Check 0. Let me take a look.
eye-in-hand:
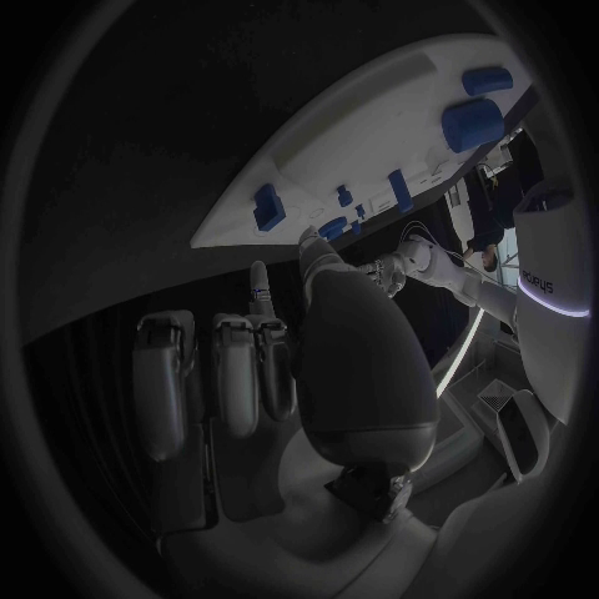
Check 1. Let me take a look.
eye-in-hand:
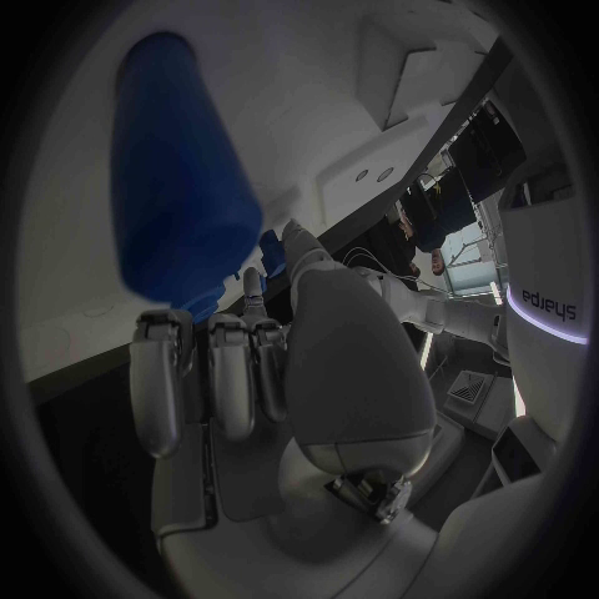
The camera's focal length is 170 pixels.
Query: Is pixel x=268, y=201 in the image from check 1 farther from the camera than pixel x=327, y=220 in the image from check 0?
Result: nope
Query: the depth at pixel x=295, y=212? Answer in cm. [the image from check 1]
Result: 13.0 centimetres
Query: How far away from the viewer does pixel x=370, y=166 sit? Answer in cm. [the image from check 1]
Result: 11.9 centimetres
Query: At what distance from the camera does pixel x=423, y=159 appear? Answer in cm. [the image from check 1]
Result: 19.5 centimetres
